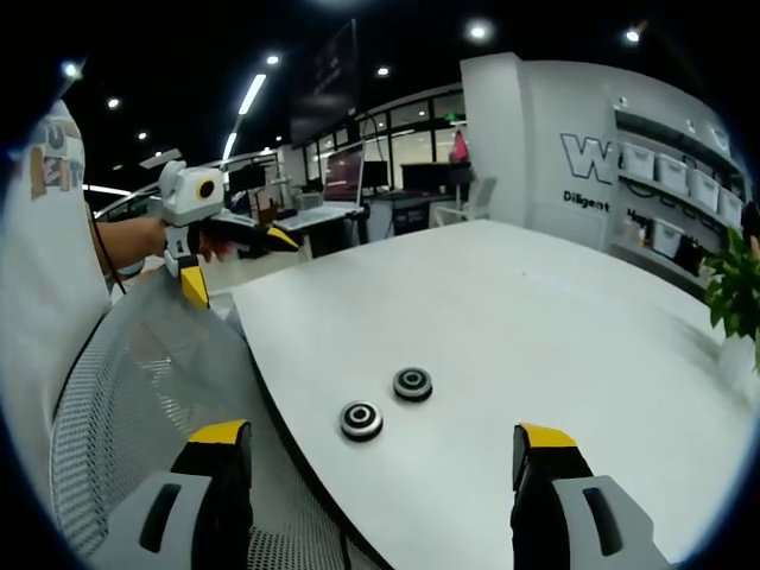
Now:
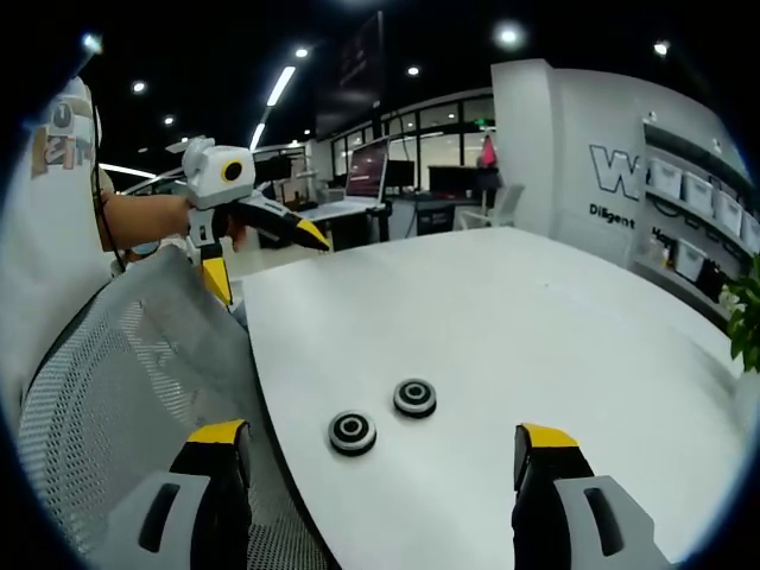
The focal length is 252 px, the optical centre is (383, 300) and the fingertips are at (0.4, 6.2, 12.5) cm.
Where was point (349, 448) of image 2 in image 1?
[359, 434]
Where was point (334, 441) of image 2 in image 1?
[345, 428]
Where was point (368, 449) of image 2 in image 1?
[376, 434]
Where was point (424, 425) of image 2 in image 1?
[423, 408]
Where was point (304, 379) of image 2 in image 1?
[308, 377]
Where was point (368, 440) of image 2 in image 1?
[376, 425]
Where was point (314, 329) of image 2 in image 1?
[306, 331]
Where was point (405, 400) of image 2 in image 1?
[404, 387]
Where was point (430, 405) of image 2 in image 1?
[427, 389]
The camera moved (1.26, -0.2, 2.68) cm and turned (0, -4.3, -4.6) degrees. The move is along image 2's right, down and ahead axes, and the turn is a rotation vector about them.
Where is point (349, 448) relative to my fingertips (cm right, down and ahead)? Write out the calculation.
Match in image 1: (359, 434)
Lens distortion: too large to triangulate
Estimated depth ≈ 18.5 cm
Right of the camera ≈ -2.8 cm
Down from the camera ≈ 12.5 cm
From the fingertips = (right, down, depth) − fingertips = (-2.8, 12.5, 18.5) − (0.4, 6.2, 12.5) = (-3.2, 6.3, 6.0) cm
If I closed now, would that point be between the fingertips? no
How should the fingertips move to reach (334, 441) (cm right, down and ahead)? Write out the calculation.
Match in image 1: (345, 428)
Lens distortion: large, but it mostly cancels out here
Corrected for the turn = (345, 428) rotated by (0, 4.3, 4.6) degrees = (354, 424)
Disparity in x = 354 − 334 = 20 px
Pixels from centre = 354 − 383 = -29 px
Depth = (focal length × move right − pixels from centre × move ahead) ÷ disparity = (252 × 1.26 − (-29) × 2.68) ÷ 20 = (317.52 − (-77.72)) ÷ 20 = 395.24 ÷ 20 = 19.8 cm
Right of the camera ≈ -4.4 cm
Down from the camera ≈ 12.6 cm
From the fingertips = (right, down, depth) − fingertips = (-4.4, 12.6, 19.8) − (0.4, 6.2, 12.5) = (-4.8, 6.4, 7.3) cm
If I closed now, would that point be between the fingertips? no
